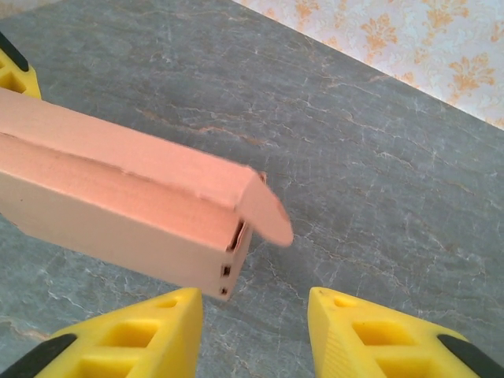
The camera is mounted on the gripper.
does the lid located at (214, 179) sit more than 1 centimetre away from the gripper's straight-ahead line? Yes
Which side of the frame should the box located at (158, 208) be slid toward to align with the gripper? Right
